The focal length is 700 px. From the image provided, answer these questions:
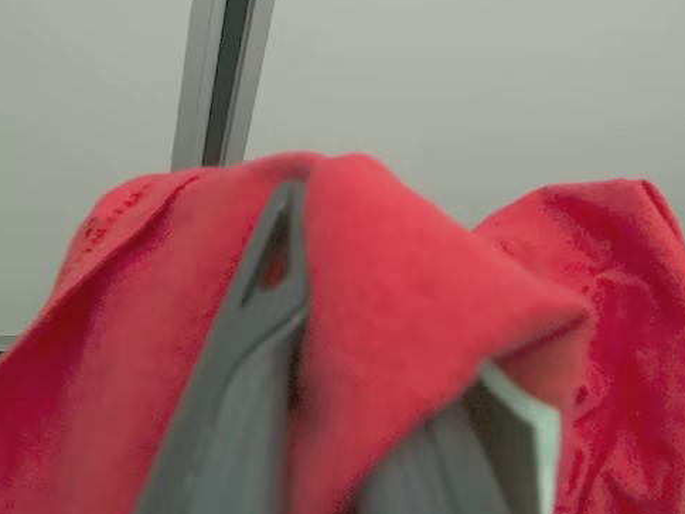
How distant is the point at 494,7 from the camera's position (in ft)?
2.249

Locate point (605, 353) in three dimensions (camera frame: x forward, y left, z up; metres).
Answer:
(0.249, -0.091, -0.033)

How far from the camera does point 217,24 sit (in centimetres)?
60.8

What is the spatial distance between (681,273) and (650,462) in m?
0.061

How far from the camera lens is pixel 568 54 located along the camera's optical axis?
2.452 ft

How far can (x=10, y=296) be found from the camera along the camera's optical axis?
0.694 metres

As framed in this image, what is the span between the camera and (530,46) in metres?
0.726

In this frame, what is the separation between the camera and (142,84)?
615 mm

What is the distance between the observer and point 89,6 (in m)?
0.560

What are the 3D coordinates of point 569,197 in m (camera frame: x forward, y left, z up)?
(0.282, -0.092, 0.024)

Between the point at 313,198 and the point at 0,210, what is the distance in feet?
2.091

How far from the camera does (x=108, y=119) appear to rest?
2.044ft

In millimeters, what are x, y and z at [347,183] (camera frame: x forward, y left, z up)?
(86, 0, 9)

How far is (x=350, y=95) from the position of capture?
0.694m
